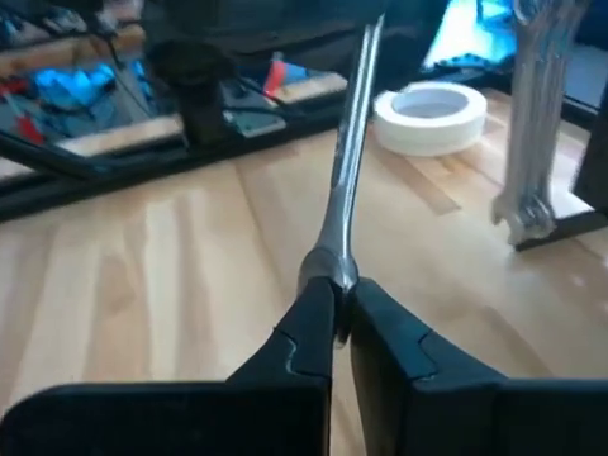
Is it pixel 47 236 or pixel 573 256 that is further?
pixel 47 236

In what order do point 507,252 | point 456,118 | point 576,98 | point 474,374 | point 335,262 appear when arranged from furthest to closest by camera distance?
point 576,98, point 456,118, point 507,252, point 335,262, point 474,374

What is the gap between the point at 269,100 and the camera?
50.7 centimetres

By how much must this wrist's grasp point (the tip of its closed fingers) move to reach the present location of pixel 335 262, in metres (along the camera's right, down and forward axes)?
(-0.005, -0.008, -0.001)

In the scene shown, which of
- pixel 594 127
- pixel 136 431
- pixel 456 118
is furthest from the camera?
pixel 456 118

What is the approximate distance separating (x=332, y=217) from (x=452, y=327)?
0.611 ft

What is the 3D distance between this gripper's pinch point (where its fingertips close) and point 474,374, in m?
0.051

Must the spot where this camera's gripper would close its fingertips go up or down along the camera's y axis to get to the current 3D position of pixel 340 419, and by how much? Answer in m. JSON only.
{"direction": "down", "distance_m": 0.089}

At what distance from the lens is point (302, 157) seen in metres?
0.475

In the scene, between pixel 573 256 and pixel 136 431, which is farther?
pixel 573 256

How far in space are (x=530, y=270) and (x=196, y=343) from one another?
0.242 meters

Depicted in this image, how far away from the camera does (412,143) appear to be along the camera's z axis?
423mm

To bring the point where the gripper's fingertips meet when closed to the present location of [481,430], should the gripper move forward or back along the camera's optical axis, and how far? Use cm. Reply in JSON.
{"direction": "back", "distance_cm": 7.0}

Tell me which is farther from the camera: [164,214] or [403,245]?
[164,214]

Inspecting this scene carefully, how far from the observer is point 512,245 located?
12.19 inches

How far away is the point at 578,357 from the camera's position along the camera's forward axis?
0.236m

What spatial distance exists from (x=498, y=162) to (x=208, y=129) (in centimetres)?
30.9

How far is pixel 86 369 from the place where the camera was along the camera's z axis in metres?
0.282

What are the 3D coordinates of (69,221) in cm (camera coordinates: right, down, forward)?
(-24.7, -0.8, 43.8)

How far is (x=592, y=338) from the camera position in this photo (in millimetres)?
244

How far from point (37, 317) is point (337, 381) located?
245 millimetres

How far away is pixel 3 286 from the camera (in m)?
0.365

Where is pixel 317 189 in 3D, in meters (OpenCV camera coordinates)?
(0.014, -0.039, 0.417)

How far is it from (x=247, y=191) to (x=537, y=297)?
0.927ft

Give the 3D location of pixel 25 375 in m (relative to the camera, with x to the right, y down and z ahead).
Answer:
(-0.190, 0.101, 0.285)

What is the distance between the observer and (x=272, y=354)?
6.6 cm

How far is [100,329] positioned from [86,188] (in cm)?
20.0
